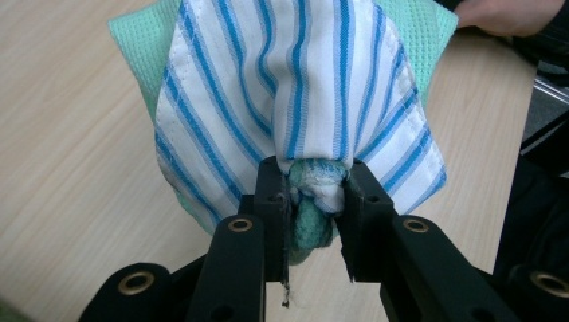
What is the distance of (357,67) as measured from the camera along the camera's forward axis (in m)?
0.088

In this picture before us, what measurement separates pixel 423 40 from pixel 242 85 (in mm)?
70

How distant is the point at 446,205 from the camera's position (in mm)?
269

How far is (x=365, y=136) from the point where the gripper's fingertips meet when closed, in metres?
0.029

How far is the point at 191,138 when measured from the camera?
0.348 feet

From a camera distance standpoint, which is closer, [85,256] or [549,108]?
[85,256]

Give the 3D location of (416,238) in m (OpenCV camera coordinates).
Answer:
(0.030, 0.018, 0.066)

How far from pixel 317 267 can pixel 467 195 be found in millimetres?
162

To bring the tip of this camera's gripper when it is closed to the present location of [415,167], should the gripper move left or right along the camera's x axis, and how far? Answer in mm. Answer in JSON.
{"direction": "right", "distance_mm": 38}

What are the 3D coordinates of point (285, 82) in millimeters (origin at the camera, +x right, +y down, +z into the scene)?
(0, -24, 90)

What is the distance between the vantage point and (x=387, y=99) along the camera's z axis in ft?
0.317

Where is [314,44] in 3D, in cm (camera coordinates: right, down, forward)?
(0.9, -3.4, 8.5)

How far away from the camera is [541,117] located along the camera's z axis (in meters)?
1.156

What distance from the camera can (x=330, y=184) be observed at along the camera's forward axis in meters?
0.087

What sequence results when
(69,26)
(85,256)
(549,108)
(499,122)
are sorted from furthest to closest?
(549,108)
(499,122)
(69,26)
(85,256)

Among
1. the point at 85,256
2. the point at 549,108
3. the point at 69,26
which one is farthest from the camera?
the point at 549,108

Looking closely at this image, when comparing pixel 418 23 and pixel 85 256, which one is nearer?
pixel 418 23

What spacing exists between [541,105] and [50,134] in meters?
1.566

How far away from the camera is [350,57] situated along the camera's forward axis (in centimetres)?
8.6

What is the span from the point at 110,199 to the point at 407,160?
0.750 ft

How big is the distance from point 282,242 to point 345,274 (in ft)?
0.599

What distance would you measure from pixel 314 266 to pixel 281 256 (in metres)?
0.172

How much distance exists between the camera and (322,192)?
0.286 feet

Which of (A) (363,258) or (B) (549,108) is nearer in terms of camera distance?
(A) (363,258)

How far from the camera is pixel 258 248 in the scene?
0.206ft

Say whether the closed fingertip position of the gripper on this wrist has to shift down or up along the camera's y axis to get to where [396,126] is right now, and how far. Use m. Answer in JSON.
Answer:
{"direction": "up", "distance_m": 0.019}

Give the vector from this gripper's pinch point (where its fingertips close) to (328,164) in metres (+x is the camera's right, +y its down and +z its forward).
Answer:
(0.004, -0.006, -0.025)
